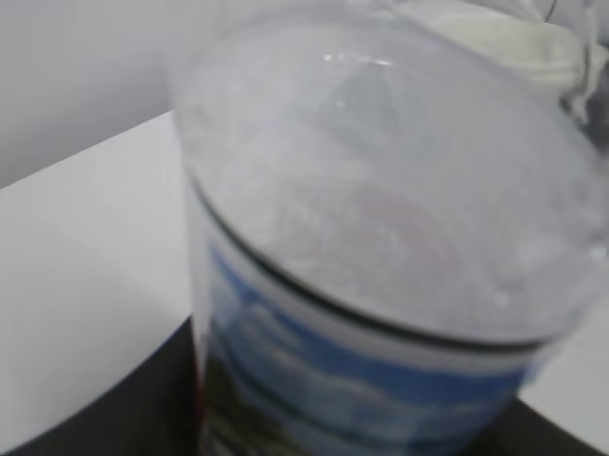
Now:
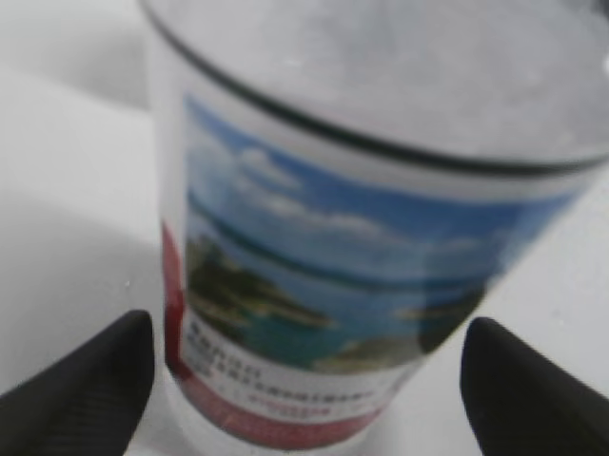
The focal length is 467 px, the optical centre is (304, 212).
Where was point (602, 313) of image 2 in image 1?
out of view
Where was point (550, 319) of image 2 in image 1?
out of view
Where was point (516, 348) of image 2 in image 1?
on the gripper
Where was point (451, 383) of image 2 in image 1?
out of view
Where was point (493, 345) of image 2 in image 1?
on the gripper
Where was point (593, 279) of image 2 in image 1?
out of view
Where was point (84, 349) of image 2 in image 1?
on the gripper
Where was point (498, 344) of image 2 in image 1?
on the gripper
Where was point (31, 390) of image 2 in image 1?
on the gripper
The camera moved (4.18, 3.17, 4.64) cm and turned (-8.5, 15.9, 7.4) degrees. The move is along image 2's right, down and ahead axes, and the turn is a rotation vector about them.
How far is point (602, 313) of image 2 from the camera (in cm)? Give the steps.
Same point in image 1: out of view, so can't triangulate
Depth ≈ 18.7 cm
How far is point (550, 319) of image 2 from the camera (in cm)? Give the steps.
Same point in image 1: out of view, so can't triangulate
Depth ≈ 18.1 cm
